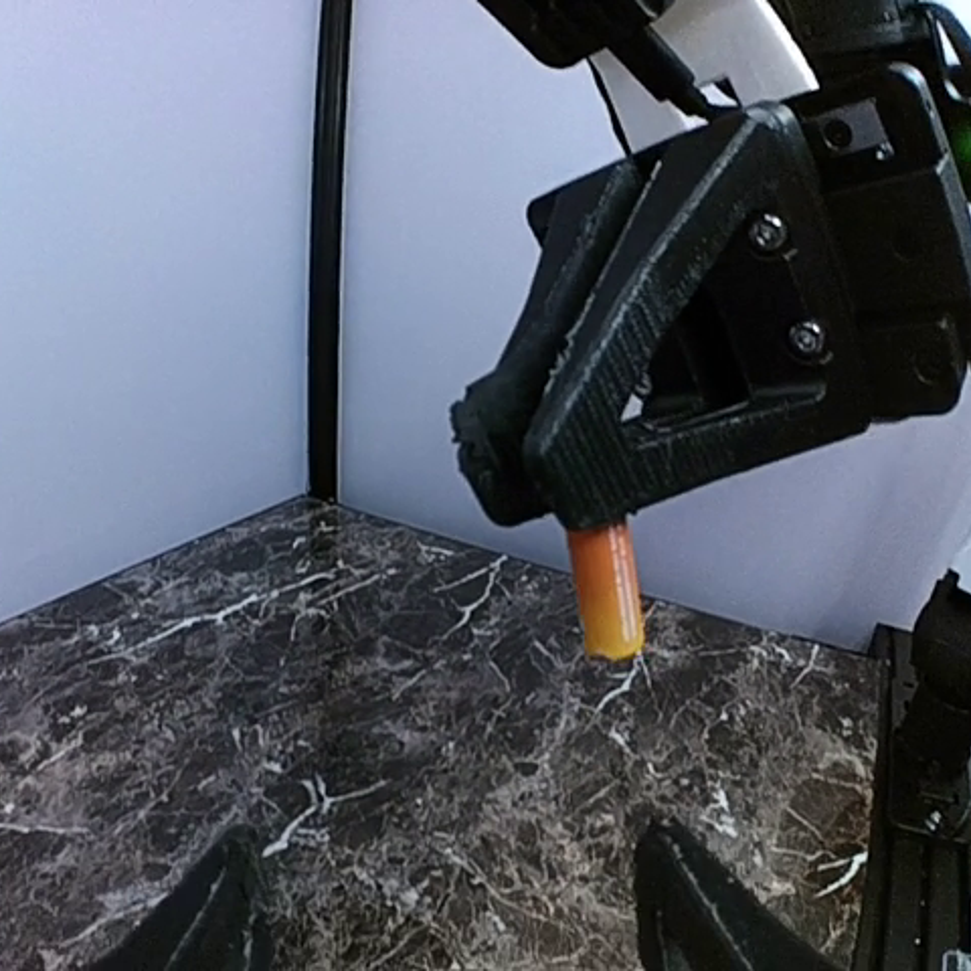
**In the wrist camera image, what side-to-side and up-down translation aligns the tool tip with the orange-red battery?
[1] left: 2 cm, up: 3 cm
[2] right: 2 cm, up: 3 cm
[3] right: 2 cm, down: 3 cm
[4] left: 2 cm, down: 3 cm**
2

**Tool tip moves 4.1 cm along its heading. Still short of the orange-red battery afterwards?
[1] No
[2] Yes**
1

